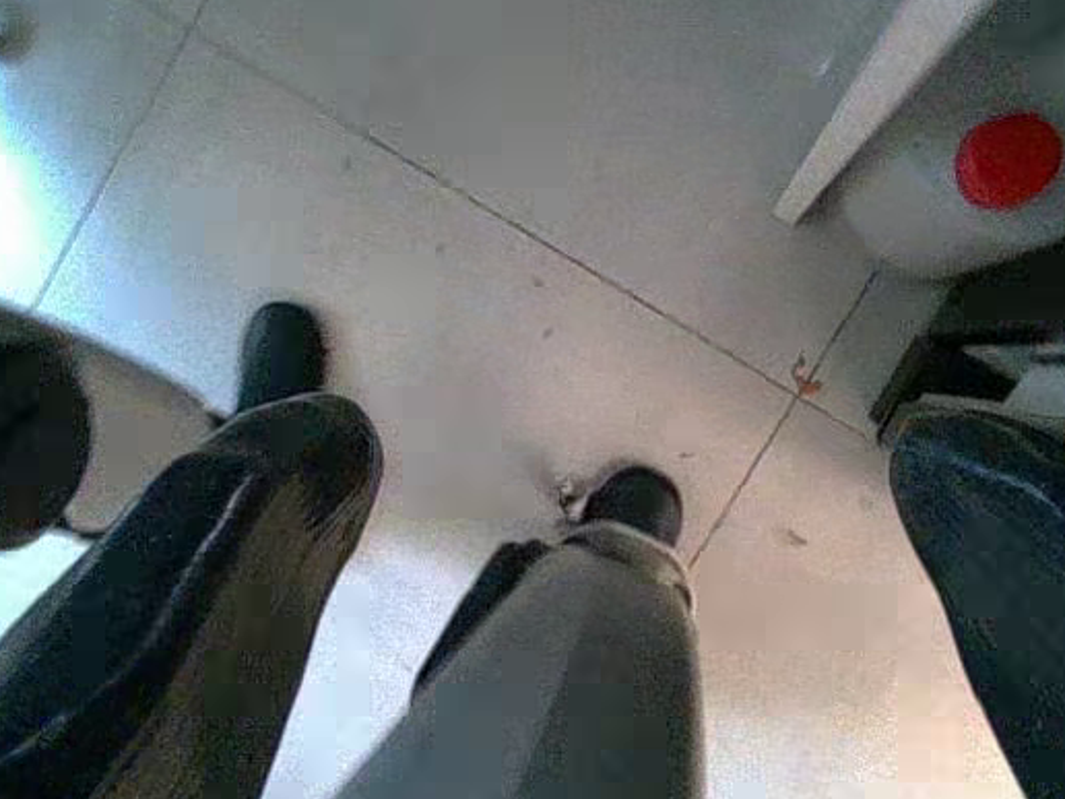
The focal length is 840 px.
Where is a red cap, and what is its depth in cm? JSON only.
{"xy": [983, 178], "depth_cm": 44.3}
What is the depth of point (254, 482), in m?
0.073
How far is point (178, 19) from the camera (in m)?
0.642
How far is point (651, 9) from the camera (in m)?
0.590
